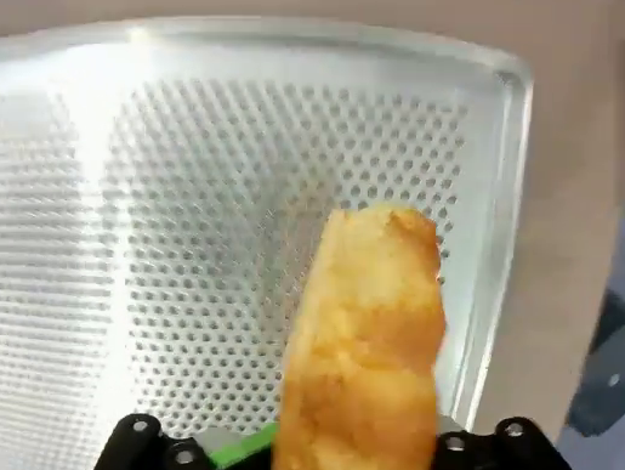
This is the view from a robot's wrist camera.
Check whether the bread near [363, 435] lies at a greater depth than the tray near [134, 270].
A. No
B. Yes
A
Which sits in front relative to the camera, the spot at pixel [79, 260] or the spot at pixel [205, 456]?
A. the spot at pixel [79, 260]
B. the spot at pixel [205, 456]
B
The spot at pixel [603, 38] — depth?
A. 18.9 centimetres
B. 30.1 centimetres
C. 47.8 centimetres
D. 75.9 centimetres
A
